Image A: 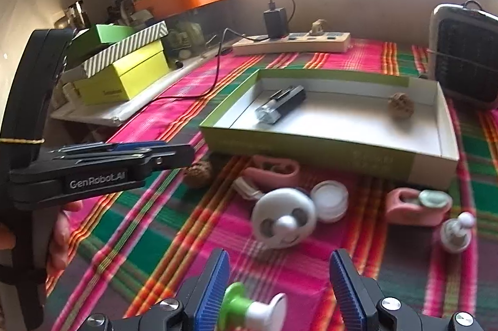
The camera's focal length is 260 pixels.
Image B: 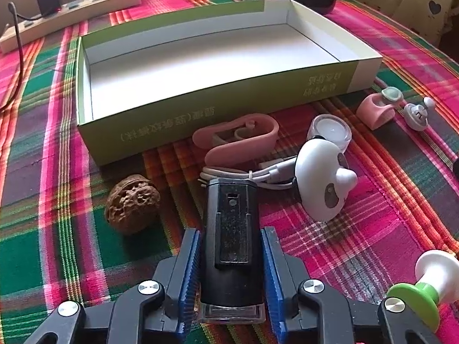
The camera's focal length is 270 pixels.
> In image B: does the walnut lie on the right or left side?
left
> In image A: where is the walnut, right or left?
right
